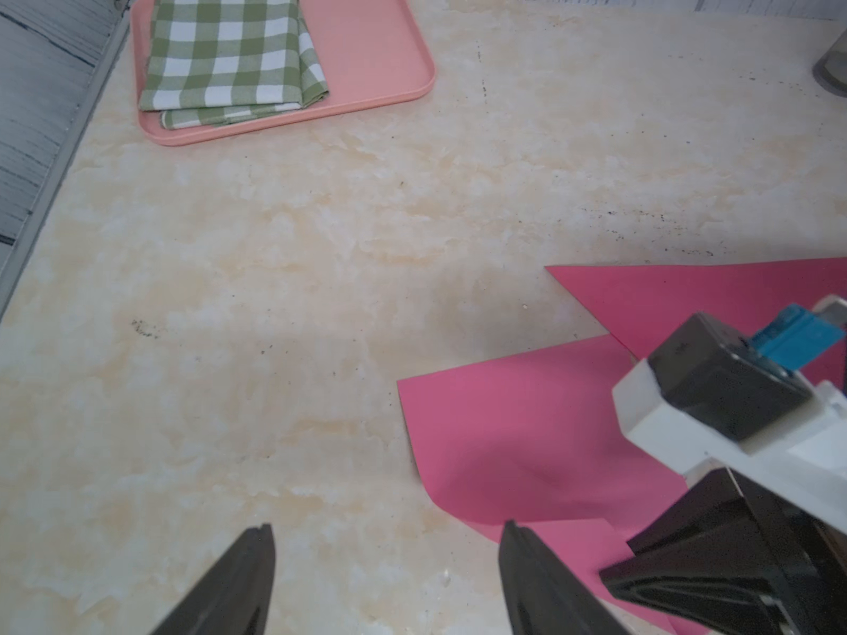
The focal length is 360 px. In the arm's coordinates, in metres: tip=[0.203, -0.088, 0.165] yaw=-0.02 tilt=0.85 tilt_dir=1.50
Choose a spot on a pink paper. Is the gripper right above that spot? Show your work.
Pink paper: pixel (642, 298)
Going straight down, the gripper lands at: (361, 499)
Error right in the picture ≈ 0.231 m
Error up in the picture ≈ 0.142 m
Picture right, in the arm's axes = (cos(yaw), sin(yaw)) = (cos(-0.02), sin(-0.02)) = (1.000, -0.020)
Picture up, in the arm's axes = (-sin(yaw), cos(yaw)) = (0.020, 1.000)
Move = error right × picture right + error up × picture up = 0.231 × (1.000, -0.020) + 0.142 × (0.020, 1.000) = (0.234, 0.137) m
Target = tip + move = (0.203, -0.088) + (0.234, 0.137) = (0.437, 0.049) m
Distance to move = √(0.234² + 0.137²) = 0.271 m
Lined up (within 0.02 m)? 0.271 ≥ 0.02, so no
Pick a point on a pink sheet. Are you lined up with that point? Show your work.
Pink sheet: pixel (522, 448)
Going straight down, the gripper lands at: (361, 499)
Error right in the picture ≈ 0.114 m
Error up in the picture ≈ 0.030 m
Picture right, in the arm's axes = (cos(yaw), sin(yaw)) = (cos(-0.02), sin(-0.02)) = (1.000, -0.020)
Picture up, in the arm's axes = (-sin(yaw), cos(yaw)) = (0.020, 1.000)
Move = error right × picture right + error up × picture up = 0.114 × (1.000, -0.020) + 0.030 × (0.020, 1.000) = (0.115, 0.028) m
Target = tip + move = (0.203, -0.088) + (0.115, 0.028) = (0.318, -0.060) m
Distance to move = √(0.115² + 0.028²) = 0.118 m
Lined up (within 0.02 m)? 0.118 ≥ 0.02, so no
